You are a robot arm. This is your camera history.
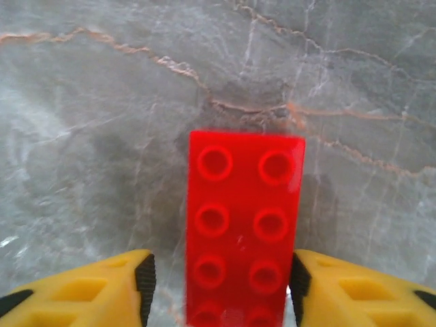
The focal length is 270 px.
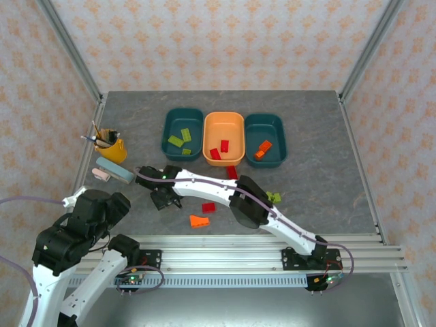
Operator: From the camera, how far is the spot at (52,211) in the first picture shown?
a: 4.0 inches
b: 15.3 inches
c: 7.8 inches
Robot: a: 4.0 inches
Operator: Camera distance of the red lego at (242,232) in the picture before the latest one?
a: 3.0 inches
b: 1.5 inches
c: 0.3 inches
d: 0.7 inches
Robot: a: 3.0 inches
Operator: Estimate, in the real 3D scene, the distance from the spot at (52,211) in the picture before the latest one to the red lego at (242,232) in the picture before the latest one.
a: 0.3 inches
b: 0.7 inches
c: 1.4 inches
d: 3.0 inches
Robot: d: 3.0 inches
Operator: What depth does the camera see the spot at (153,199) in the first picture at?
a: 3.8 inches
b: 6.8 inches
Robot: a: 3.8 inches
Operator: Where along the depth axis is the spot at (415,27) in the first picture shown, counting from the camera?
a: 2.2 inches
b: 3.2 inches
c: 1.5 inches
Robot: b: 3.2 inches
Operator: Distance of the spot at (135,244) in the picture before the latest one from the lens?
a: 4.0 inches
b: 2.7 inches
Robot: a: 4.0 inches
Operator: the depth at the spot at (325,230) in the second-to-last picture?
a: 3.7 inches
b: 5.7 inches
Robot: a: 3.7 inches
